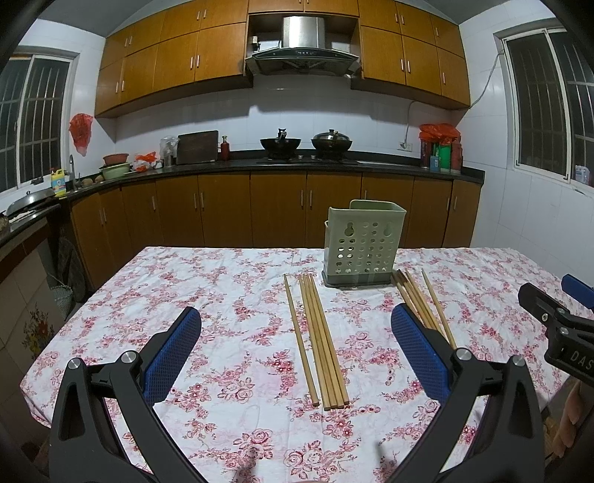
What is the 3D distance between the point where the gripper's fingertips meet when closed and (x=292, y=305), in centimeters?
23.2

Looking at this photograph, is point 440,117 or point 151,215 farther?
point 440,117

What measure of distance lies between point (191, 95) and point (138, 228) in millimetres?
1322

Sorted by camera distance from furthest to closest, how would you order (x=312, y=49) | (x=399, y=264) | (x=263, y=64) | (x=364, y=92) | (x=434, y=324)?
(x=364, y=92) > (x=263, y=64) > (x=312, y=49) > (x=399, y=264) > (x=434, y=324)

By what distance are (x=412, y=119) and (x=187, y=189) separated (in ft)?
6.973

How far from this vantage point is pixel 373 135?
6.226 ft

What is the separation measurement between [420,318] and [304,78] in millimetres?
2124

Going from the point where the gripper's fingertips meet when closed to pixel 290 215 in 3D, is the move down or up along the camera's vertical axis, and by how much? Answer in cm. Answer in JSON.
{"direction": "up", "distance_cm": 21.3}

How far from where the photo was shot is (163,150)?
179.0cm

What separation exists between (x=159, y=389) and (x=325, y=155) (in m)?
1.793

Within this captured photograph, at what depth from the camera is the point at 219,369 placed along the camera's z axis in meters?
0.229

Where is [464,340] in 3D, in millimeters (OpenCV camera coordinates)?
(251, 148, 249)

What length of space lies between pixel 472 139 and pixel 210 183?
230.9 cm

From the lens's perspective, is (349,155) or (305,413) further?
(349,155)

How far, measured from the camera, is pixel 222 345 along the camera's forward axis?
0.267 metres

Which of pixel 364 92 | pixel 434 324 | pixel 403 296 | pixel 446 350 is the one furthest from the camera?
pixel 364 92

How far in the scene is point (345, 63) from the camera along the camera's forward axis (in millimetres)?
1367

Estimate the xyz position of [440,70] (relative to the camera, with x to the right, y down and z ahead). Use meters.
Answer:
(1.274, -1.509, 1.293)

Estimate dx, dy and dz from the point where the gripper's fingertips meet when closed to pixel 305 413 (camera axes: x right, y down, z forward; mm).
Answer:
(9, 138, 52)

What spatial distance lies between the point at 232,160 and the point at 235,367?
75.96 inches

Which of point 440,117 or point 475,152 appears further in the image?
point 440,117

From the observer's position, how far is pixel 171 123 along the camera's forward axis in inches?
71.21

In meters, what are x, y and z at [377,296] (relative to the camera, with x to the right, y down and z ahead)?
(0.140, 0.095, 0.373)

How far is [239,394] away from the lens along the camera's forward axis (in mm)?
200

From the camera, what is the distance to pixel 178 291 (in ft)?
1.215

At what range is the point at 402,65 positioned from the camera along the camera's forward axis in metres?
1.319

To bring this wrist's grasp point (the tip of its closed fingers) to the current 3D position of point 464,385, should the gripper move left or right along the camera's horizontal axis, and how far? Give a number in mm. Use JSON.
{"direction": "right", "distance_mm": 55}
